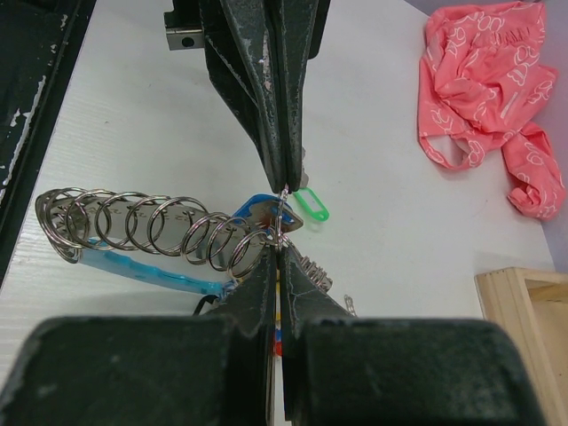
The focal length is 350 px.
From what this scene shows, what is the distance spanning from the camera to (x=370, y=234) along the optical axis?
1.238ft

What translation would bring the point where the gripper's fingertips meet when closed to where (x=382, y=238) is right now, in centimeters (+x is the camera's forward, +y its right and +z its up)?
(23.5, 11.1, -1.0)

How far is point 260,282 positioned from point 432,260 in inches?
14.33

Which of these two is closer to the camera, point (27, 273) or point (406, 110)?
point (27, 273)

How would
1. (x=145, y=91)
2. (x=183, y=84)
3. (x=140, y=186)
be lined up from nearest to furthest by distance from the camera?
(x=140, y=186) < (x=145, y=91) < (x=183, y=84)

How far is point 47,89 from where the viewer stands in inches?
10.45

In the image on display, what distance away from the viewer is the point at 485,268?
45.8cm

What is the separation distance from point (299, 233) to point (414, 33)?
48.5cm

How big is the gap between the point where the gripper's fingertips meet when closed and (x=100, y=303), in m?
0.154

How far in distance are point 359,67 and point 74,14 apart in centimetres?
34.3

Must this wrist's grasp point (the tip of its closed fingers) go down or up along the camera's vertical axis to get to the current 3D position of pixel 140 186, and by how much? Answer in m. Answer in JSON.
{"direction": "up", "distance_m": 0.038}

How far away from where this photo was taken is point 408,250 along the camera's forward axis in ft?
1.308

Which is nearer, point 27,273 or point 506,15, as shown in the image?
point 27,273

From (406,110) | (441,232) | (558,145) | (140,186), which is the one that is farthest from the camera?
(558,145)

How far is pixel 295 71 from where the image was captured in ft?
0.431

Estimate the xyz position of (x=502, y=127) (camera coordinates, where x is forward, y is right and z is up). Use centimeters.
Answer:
(54.9, 35.1, 13.9)

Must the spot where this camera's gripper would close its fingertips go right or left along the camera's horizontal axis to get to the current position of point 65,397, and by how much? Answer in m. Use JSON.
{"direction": "left", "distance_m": 0.017}

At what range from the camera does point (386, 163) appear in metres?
0.436

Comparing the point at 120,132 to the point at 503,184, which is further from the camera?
the point at 503,184

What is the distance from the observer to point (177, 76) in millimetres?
328

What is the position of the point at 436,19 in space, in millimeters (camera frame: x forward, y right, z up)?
(612, 272, 348)

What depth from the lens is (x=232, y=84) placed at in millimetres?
169

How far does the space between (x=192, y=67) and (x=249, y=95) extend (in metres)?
0.223

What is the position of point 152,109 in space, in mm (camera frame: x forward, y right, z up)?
(303, -116, 92)

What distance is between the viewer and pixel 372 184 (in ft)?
1.341

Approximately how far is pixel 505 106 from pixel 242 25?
56.9cm

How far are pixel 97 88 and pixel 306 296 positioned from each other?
0.283 metres
